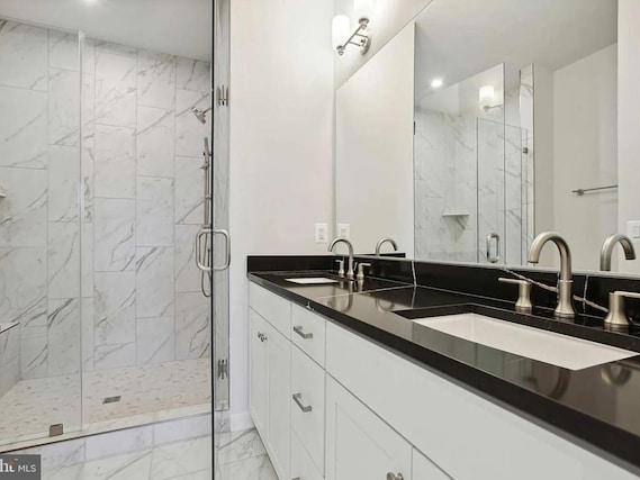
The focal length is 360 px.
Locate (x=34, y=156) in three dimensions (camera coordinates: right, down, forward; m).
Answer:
(-1.84, -0.54, 2.32)

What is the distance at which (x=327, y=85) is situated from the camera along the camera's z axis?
233 cm

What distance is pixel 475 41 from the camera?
4.60ft

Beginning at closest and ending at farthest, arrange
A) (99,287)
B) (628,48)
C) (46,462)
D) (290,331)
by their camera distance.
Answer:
(628,48) < (290,331) < (46,462) < (99,287)

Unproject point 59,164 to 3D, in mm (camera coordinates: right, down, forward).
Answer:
(-1748, -505, 2413)

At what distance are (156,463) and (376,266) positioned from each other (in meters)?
1.47

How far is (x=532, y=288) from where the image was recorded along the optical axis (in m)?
1.09

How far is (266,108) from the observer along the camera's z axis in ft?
7.14

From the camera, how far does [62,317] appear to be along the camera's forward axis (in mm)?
2412

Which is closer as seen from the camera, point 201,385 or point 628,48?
point 628,48

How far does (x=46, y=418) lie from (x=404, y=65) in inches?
103

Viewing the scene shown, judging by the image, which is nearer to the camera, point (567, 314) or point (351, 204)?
point (567, 314)

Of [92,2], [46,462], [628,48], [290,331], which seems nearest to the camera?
[628,48]

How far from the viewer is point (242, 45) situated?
212 cm

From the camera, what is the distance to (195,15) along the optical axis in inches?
95.8

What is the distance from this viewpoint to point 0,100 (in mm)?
2164

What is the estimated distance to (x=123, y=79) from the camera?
2.83m

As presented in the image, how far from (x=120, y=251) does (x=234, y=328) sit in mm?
1383

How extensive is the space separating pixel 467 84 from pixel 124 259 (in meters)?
2.69

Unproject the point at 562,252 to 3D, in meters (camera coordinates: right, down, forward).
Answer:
(0.64, 0.03, 0.94)

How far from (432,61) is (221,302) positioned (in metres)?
1.46

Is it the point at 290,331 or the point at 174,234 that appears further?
the point at 174,234

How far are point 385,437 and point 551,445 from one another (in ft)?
1.27
